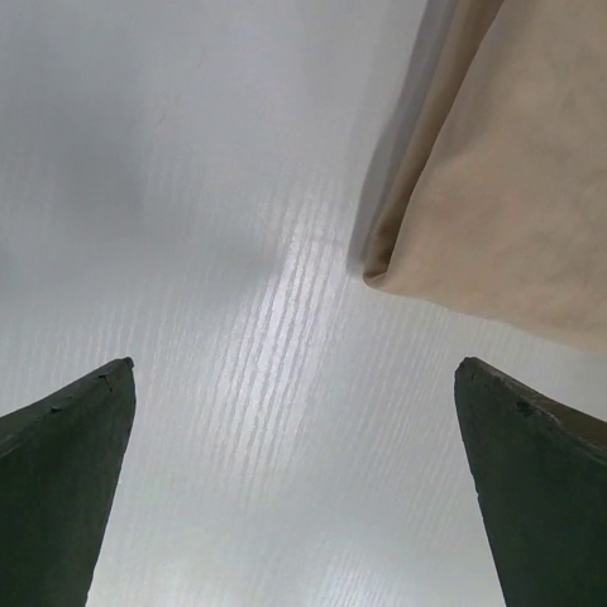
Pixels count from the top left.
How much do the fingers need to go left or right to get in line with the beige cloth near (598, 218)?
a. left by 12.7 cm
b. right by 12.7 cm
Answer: b
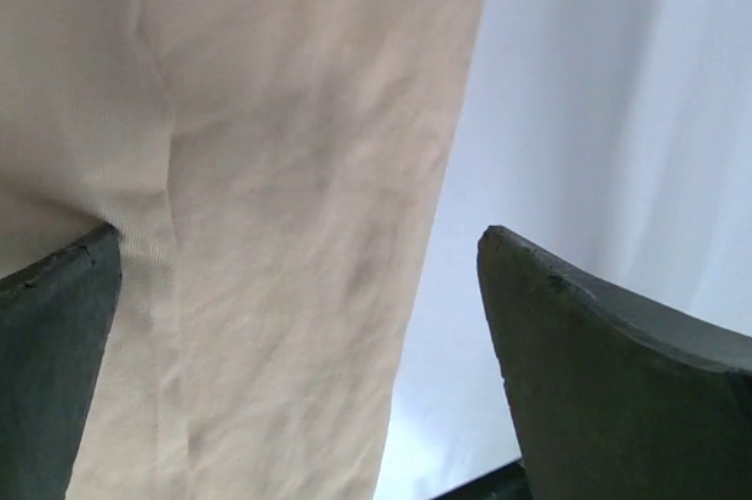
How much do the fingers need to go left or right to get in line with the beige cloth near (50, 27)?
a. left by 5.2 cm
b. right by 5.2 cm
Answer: a
